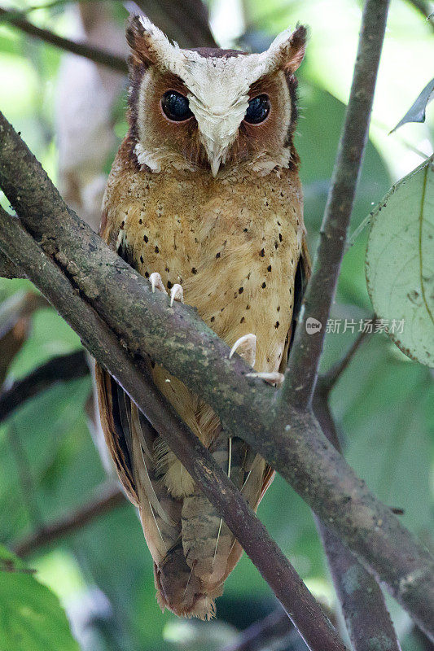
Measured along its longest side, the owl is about 0.195 meters.
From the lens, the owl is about 0.362 meters away.
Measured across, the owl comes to 0.068 meters.
